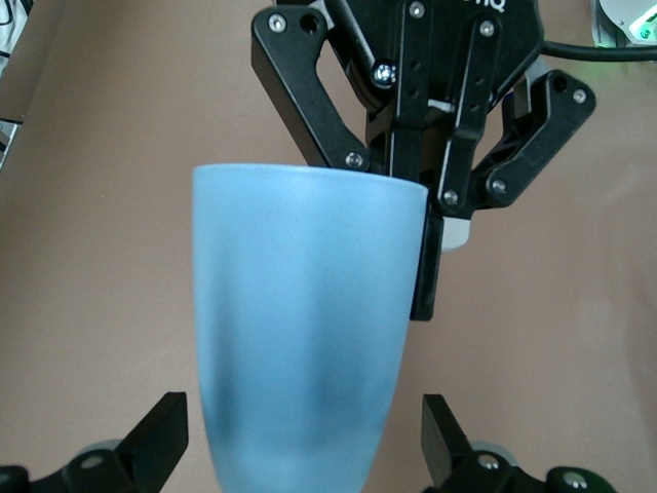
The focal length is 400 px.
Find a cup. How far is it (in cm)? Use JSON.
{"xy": [306, 252], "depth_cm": 13.2}
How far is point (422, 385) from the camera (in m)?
0.52
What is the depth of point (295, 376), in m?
0.14
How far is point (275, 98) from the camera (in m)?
0.17
